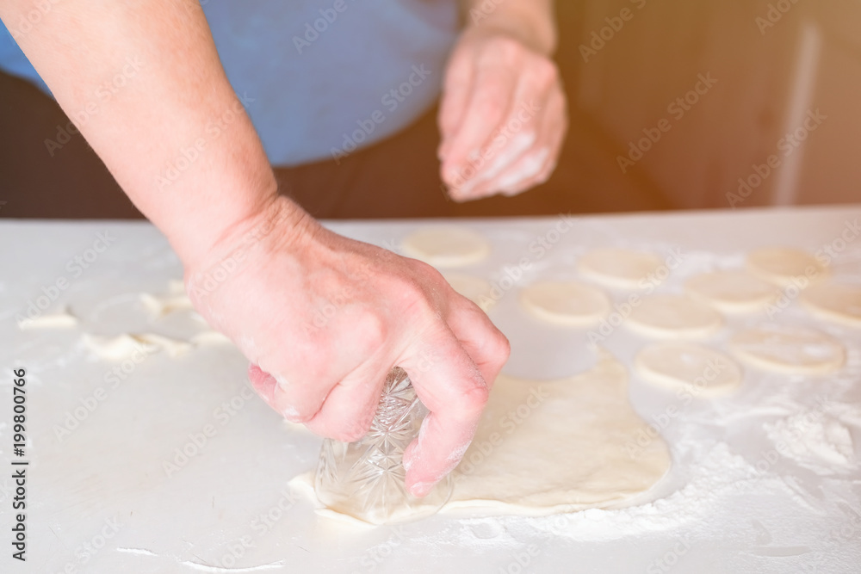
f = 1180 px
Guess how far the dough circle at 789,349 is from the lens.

0.755 metres.

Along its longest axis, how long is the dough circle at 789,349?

0.075 metres.

